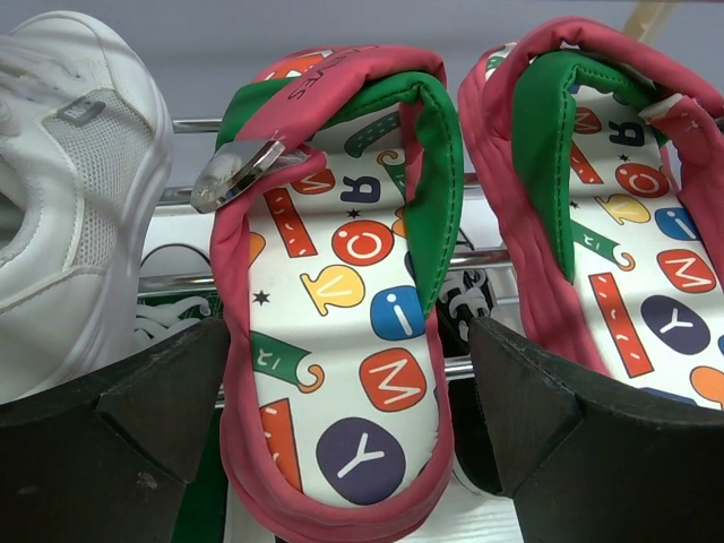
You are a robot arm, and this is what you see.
To keep the white sneaker at (86, 132) in the shot while discarding one half, left or right, which half goes?
A: right
B: left
Answer: A
If crop_x is updated from the white sneaker at (86, 132)'s center x to the flip-flop at (337, 429)'s center x, does the crop move toward the left or right?
A: left
B: right
Answer: B
